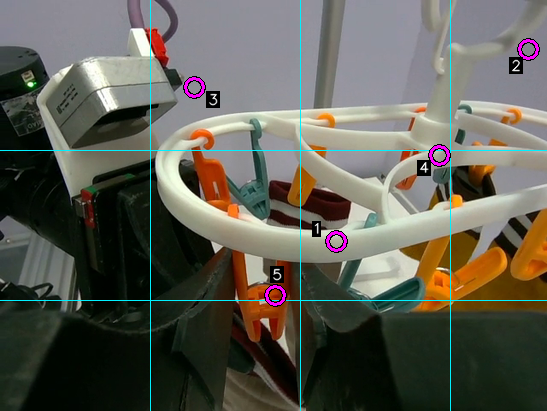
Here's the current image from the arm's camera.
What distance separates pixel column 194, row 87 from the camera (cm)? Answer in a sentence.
In this image, the depth of pixel column 194, row 87 is roughly 60.1 cm.
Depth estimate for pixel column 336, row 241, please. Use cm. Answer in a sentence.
The image puts pixel column 336, row 241 at a depth of 10.6 cm.
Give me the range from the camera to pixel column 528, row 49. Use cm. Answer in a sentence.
From the viewpoint of this photo, pixel column 528, row 49 is 49.4 cm away.
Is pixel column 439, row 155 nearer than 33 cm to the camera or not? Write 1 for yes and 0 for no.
1
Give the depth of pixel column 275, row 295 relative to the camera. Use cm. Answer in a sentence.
The camera sees pixel column 275, row 295 at a depth of 14.2 cm.
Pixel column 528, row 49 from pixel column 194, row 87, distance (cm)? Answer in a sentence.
The segment joining pixel column 528, row 49 and pixel column 194, row 87 has a length of 52.9 cm.
